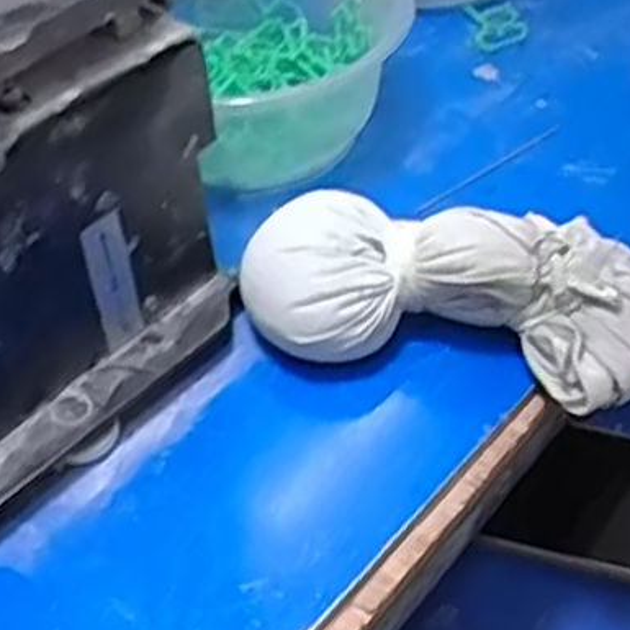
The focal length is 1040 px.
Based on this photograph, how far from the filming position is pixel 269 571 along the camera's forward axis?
1.006 feet

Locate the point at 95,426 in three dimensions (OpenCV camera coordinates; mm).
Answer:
(-69, 35, 332)

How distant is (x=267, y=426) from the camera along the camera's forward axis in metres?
0.345

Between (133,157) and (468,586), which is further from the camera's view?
(468,586)

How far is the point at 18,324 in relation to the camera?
31.0 cm

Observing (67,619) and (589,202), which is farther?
(589,202)

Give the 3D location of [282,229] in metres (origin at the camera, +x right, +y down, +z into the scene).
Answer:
(-0.011, -0.029, 0.358)

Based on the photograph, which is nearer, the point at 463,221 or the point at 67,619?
the point at 67,619

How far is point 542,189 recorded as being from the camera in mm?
430

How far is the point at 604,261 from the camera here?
0.341 meters

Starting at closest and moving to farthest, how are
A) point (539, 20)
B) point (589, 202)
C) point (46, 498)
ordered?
1. point (46, 498)
2. point (589, 202)
3. point (539, 20)

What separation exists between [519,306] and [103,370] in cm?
13.9

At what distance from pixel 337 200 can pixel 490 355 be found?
0.248ft

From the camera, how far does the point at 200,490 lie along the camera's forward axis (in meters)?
0.328

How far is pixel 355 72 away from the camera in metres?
0.426

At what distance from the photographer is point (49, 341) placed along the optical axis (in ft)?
1.063

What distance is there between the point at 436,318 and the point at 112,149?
125mm

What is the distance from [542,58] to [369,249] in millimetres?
194

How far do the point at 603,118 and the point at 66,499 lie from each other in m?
0.279

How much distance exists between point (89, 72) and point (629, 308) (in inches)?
7.12

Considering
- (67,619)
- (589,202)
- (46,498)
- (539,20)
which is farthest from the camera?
(539,20)

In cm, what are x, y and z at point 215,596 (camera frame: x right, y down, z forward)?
(-2.9, 8.3, 30.2)

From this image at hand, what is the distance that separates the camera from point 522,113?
46.5cm
